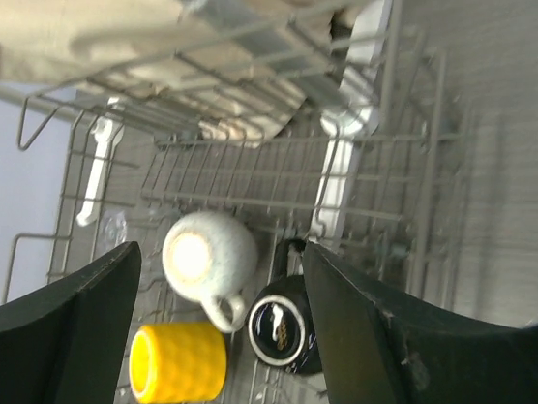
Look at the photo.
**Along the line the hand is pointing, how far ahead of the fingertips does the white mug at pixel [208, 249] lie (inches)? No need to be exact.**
5 inches.

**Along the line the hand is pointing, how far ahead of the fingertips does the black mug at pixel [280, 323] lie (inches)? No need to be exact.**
1 inch.

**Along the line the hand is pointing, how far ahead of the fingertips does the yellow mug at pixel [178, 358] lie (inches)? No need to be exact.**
2 inches.

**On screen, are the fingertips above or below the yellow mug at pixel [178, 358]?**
The fingertips appear above the yellow mug at pixel [178, 358] in the photo.

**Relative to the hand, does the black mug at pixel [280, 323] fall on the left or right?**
Right, no doubt.

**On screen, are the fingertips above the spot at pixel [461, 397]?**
Yep.

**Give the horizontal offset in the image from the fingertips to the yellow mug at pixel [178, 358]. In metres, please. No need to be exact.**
Estimate: 0.05 metres left.

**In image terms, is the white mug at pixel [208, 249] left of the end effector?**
Yep.

